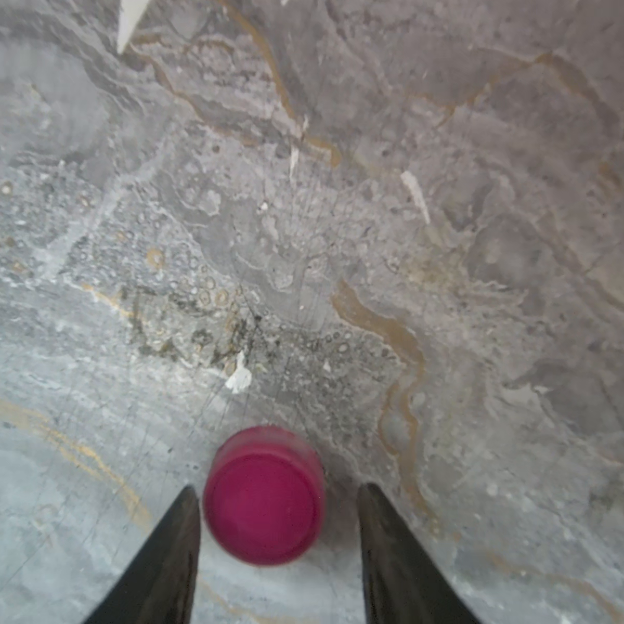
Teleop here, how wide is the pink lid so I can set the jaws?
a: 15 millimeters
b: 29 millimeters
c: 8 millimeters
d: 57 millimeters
b: 29 millimeters
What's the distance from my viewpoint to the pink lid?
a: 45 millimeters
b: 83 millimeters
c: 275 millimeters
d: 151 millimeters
b: 83 millimeters
